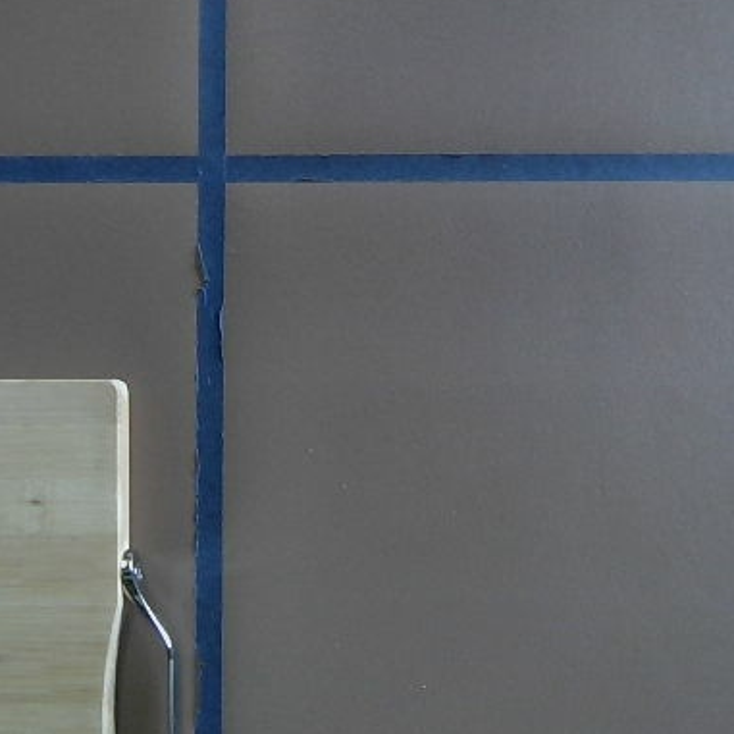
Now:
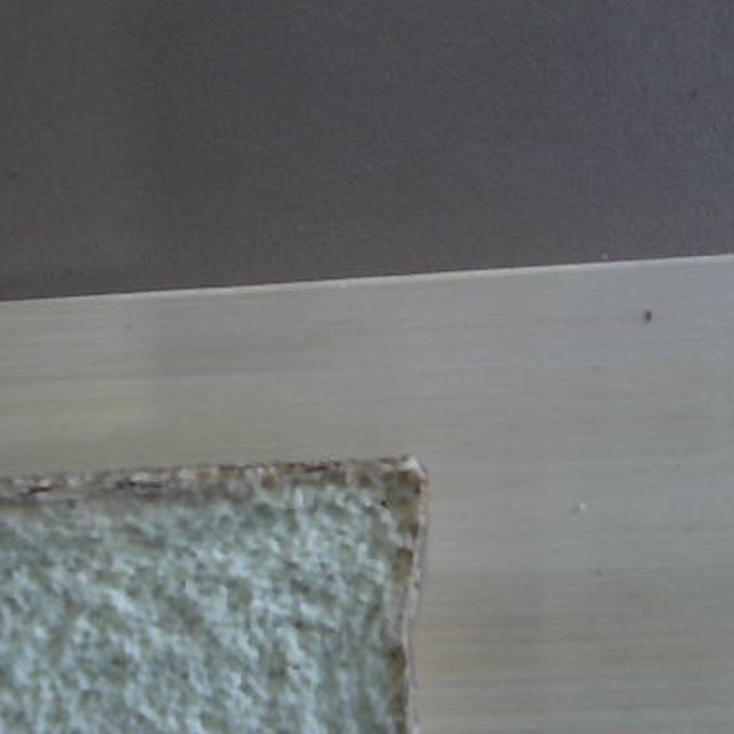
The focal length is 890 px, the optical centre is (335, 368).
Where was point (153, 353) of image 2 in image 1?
out of view
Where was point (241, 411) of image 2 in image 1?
out of view
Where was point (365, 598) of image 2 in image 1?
out of view
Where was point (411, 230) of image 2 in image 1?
out of view
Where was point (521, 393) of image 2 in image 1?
out of view
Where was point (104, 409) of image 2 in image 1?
out of view
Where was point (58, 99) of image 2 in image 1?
out of view
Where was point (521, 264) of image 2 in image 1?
out of view
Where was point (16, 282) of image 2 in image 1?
out of view
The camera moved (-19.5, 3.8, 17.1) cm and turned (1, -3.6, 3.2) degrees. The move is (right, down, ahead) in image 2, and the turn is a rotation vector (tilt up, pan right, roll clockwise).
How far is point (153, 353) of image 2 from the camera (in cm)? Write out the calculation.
In image 1: out of view, so can't triangulate
Depth by eye ≈ 16.8 cm
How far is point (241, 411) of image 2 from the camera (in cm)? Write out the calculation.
In image 1: out of view, so can't triangulate
Depth by eye ≈ 16.6 cm
